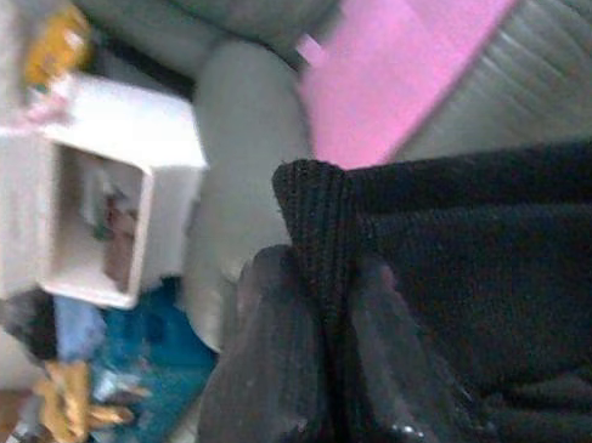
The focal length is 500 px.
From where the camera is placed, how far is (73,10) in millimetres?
1066

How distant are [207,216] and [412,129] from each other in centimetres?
40.7

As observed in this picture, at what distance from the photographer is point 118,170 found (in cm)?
95.0

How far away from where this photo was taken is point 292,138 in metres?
0.85

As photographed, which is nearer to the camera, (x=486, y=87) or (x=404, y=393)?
(x=404, y=393)

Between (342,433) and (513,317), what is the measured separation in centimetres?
6.1

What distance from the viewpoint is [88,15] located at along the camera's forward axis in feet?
3.61

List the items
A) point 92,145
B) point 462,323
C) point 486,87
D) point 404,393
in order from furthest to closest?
point 92,145, point 486,87, point 462,323, point 404,393

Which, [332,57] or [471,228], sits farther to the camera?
[332,57]

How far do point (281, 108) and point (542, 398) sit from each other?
2.742 feet

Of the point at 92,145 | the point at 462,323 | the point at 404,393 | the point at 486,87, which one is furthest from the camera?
the point at 92,145

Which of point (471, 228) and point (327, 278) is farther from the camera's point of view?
point (471, 228)

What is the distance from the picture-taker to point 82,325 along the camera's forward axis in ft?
3.35

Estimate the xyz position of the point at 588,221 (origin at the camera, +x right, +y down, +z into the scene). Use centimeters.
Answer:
(6.3, 0.0, 10.7)

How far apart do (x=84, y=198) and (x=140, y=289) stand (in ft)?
0.78

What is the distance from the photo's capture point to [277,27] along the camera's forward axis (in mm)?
979

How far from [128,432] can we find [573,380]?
1.26 metres

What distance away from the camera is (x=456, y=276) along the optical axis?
10.2 centimetres

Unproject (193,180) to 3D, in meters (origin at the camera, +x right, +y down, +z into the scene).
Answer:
(-0.194, -0.078, 0.935)

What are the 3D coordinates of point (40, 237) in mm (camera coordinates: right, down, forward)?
(-491, 31, 933)

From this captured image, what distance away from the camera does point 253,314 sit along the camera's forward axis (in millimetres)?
65

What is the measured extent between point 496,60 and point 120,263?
746 millimetres

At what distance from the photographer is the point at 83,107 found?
0.92 metres
